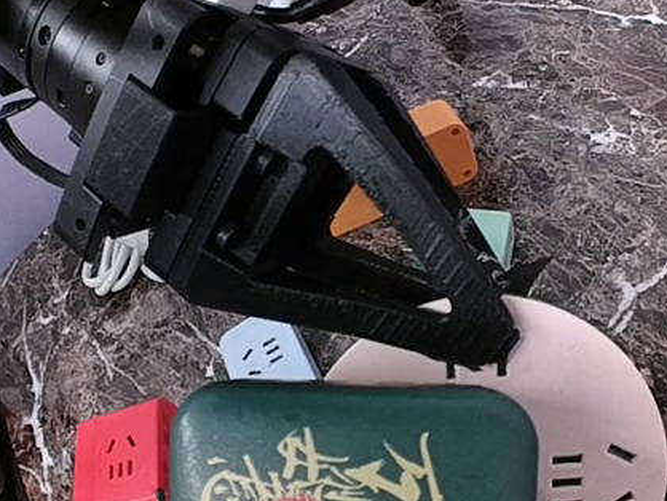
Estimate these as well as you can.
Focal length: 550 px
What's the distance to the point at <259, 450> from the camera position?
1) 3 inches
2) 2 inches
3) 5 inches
1
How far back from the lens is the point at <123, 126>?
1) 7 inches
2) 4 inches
2
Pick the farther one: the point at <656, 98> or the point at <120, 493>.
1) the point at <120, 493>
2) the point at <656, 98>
2
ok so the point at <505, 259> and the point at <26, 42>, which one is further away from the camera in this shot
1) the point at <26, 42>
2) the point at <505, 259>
2
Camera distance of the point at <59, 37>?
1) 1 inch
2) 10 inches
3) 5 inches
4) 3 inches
3
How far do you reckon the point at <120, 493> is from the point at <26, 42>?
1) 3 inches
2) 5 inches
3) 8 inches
3
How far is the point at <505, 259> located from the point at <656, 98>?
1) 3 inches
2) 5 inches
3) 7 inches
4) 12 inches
3
